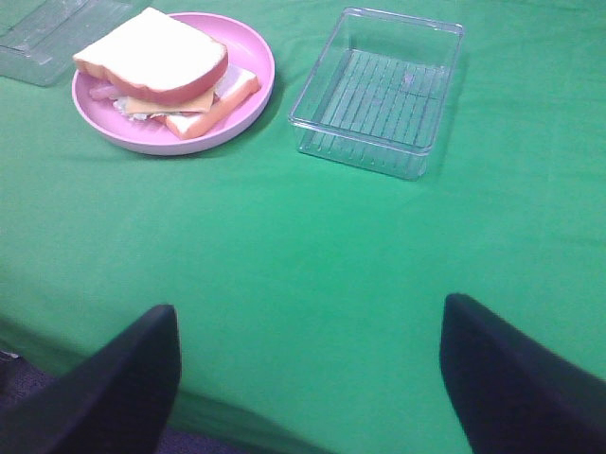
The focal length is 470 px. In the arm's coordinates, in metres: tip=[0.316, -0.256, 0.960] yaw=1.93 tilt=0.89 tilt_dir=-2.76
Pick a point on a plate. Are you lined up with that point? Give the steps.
Plate: pixel (150, 137)
Where the gripper would land if it went straight down: (304, 428)
Error right in the image ≈ -0.153 m
Error up in the image ≈ 0.269 m
Image right, in the arm's axes = (cos(yaw), sin(yaw)) = (cos(1.93), sin(1.93)) = (-0.352, 0.936)
Image up, in the arm's axes = (-sin(yaw), cos(yaw)) = (-0.936, -0.352)
Move = error right × image right + error up × image up = -0.153 × (-0.352, 0.936) + 0.269 × (-0.936, -0.352) = (-0.198, -0.238) m
Goal = tip + move = (0.316, -0.256) + (-0.198, -0.238) = (0.118, -0.494) m
Length of the move = √((-0.198)² + (-0.238)²) = 0.310 m
Lined up (within 0.02 m)? 0.310 ≥ 0.02, so no
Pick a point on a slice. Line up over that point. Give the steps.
Slice: pixel (158, 59)
Where the gripper would land if it went straight down: (304, 428)
Error right in the image ≈ -0.143 m
Error up in the image ≈ 0.338 m
Image right, in the arm's axes = (cos(yaw), sin(yaw)) = (cos(1.93), sin(1.93)) = (-0.352, 0.936)
Image up, in the arm's axes = (-sin(yaw), cos(yaw)) = (-0.936, -0.352)
Move = error right × image right + error up × image up = -0.143 × (-0.352, 0.936) + 0.338 × (-0.936, -0.352) = (-0.266, -0.253) m
Goal = tip + move = (0.316, -0.256) + (-0.266, -0.253) = (0.050, -0.509) m
Length of the move = √((-0.266)² + (-0.253)²) = 0.367 m
Already lined up (within 0.02 m)? 0.367 ≥ 0.02, so no
